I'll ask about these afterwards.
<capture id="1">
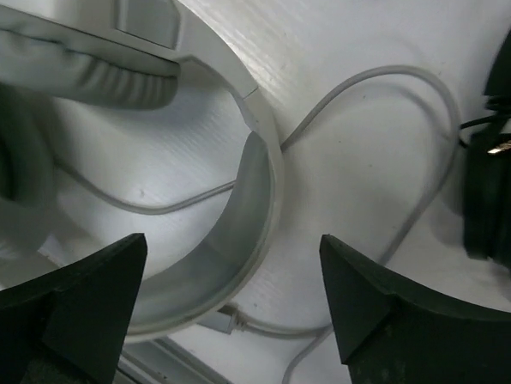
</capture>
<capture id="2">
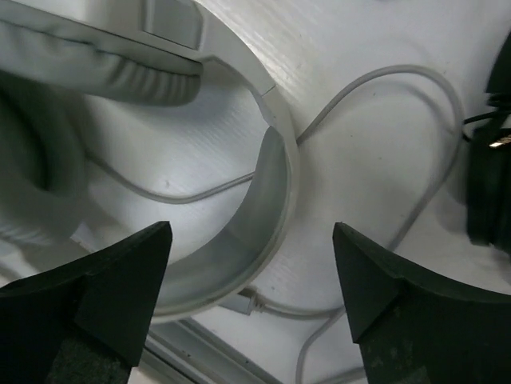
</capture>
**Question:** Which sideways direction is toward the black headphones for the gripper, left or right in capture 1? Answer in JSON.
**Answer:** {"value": "right"}

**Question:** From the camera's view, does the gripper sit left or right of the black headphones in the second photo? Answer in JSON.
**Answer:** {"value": "left"}

